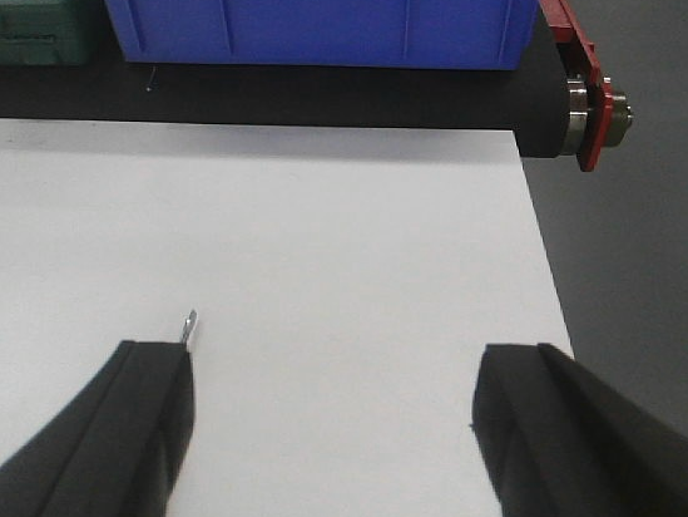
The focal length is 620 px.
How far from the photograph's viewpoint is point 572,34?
738 millimetres

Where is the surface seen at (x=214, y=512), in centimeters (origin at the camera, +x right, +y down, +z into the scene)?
(-7.5, 14.8, 37.5)

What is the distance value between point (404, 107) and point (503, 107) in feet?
0.344

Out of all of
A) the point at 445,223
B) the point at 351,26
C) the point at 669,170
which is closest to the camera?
the point at 445,223

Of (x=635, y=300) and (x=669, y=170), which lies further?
(x=669, y=170)

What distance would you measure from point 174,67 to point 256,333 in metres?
0.374

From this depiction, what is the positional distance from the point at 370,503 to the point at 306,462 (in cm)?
4.7

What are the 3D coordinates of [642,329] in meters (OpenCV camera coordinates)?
(0.667, 0.157, 1.423)

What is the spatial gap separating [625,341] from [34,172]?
124.1 centimetres

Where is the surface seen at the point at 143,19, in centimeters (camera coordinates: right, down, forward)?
(-21.5, -25.6, 65.6)

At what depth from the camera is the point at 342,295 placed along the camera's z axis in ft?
1.628

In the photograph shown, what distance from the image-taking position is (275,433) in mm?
411

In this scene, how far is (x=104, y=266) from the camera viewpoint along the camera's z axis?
1.717 ft

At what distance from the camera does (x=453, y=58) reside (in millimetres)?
658

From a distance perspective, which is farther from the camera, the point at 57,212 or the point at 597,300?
the point at 597,300

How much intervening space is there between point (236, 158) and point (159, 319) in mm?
214

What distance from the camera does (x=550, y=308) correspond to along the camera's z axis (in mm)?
482

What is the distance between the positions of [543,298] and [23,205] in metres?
0.472

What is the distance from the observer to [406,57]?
65.9cm

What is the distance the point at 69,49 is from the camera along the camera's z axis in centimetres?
68.1

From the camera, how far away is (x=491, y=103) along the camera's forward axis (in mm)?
659

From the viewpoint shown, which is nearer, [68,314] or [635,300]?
[68,314]

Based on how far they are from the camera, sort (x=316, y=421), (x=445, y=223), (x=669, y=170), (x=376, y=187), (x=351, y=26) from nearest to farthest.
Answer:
(x=316, y=421), (x=445, y=223), (x=376, y=187), (x=351, y=26), (x=669, y=170)
